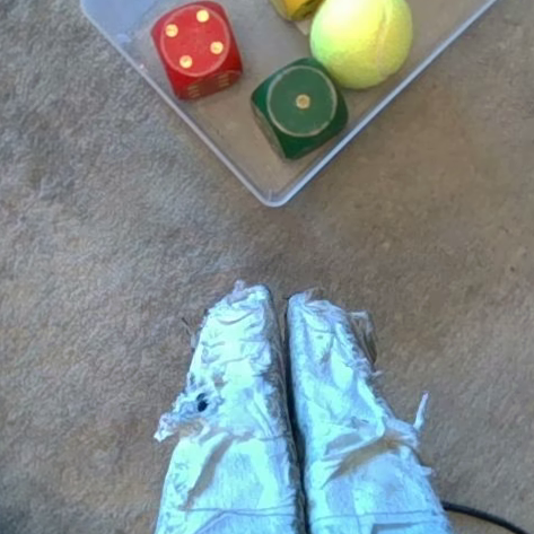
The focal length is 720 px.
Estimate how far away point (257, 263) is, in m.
0.531
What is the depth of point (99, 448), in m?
0.549
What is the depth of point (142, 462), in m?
0.549
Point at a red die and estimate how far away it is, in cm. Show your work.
Pixel: (197, 51)
Opposite edges: (182, 6), (213, 93)
Apparent span = sqrt((213 - 182)^2 + (93 - 6)^2) = 92 px
True span ≈ 5.7 cm
Distance from the camera = focal length * true span / apparent span = 720 * 5.7 / 92 = 44.6 cm
